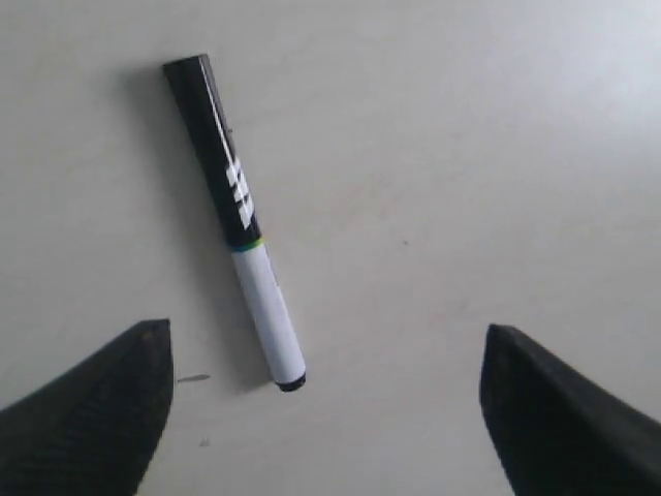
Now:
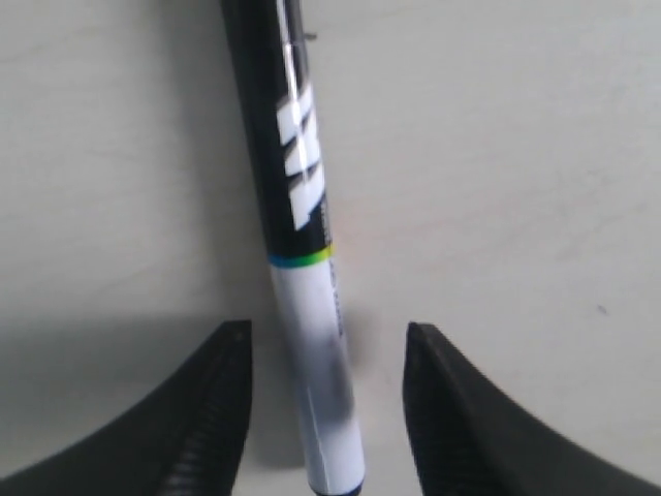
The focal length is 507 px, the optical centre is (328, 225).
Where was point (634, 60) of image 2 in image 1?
[386, 117]
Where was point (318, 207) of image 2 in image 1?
[253, 216]
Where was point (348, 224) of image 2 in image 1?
[266, 225]
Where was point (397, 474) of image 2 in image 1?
[322, 372]
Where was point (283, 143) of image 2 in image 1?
[231, 186]
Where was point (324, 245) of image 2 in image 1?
[259, 236]
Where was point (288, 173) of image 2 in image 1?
[236, 200]
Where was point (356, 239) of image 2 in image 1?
[272, 232]
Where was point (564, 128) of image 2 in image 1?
[362, 155]
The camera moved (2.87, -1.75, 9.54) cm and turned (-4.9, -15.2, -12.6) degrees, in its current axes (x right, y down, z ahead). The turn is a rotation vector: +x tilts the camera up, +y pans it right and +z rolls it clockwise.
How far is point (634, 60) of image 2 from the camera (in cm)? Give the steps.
In image 1: (386, 117)
Lens distortion: small
Corrected for the turn = (386, 117) rotated by (4.9, 15.2, 12.6) degrees = (562, 93)
Parallax in x = 562 − 634 = -72 px
Pixels from centre = 562 − 328 = 234 px
Depth = (focal length × move right − pixels from centre × move ahead) / parallax = (507 × 2.87 − 234 × 9.54) / (-72) = (1455.09 − 2232.36) / (-72) = -777.27 / (-72) = 10.8 cm
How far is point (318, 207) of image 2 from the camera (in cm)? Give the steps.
In image 1: (253, 216)
Lens distortion: small
Corrected for the turn = (253, 216) rotated by (4.9, 15.2, 12.6) degrees = (396, 171)
Parallax in x = 396 − 318 = 78 px
Pixels from centre = 396 − 328 = 68 px
Depth = (focal length × move right − pixels from centre × move ahead) / parallax = (507 × 2.87 − 68 × 9.54) / 78 = (1455.09 − 648.72) / 78 = 806.37 / 78 = 10.3 cm
